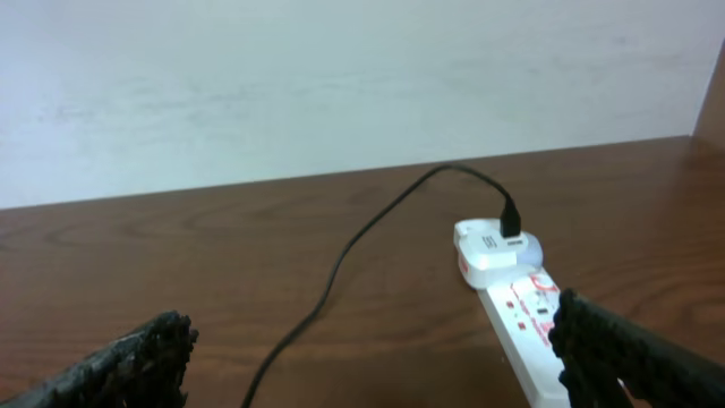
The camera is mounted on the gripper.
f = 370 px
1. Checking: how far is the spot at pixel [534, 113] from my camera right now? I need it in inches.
around 22.9 inches
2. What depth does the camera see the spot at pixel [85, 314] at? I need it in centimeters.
around 38.1 centimeters
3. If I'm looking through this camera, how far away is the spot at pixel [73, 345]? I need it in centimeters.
around 34.8 centimeters
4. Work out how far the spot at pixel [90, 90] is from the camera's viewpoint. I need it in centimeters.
around 52.5 centimeters
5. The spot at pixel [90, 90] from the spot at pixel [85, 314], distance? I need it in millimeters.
around 330 millimeters
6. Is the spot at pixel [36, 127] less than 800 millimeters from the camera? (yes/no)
yes
